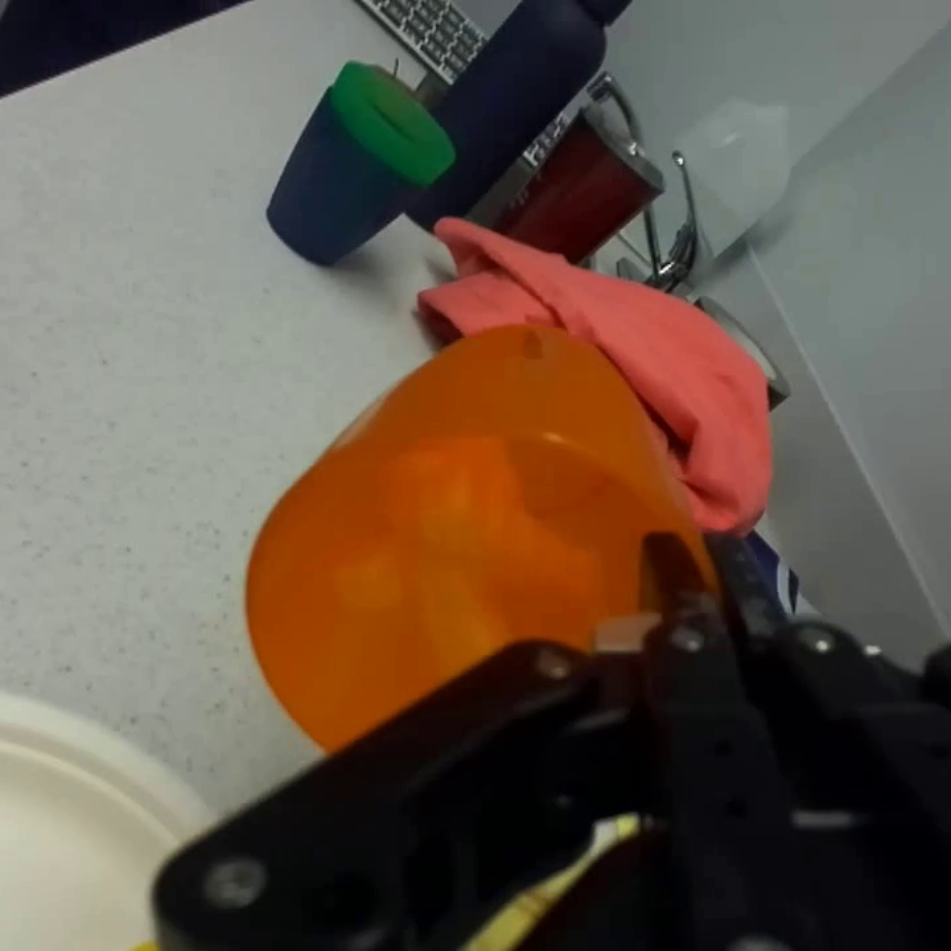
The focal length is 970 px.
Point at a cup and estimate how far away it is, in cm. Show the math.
Location: (371, 153)
Edges: (278, 235), (414, 99)
Size in the image = sqrt((414 - 278)**2 + (235 - 99)**2) = 192 px
Physical size ~ 11.4 cm
Depth = focal length * physical size / size in the image = 970 * 11.4 / 192 = 57.6 cm
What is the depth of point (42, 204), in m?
0.413
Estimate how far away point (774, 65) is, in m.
1.528
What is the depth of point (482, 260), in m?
0.699
